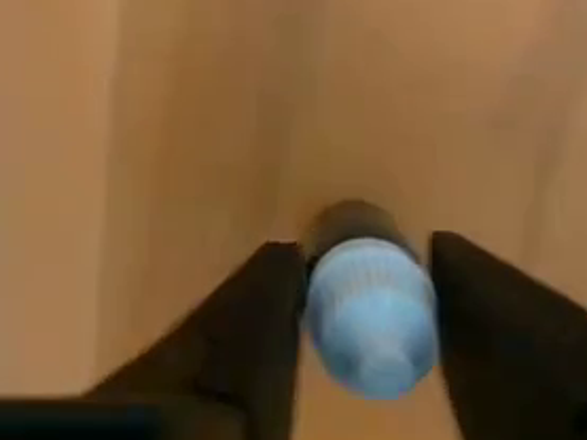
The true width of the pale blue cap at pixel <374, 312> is 1.7 centimeters.
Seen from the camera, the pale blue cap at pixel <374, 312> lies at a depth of 8.5 centimeters.
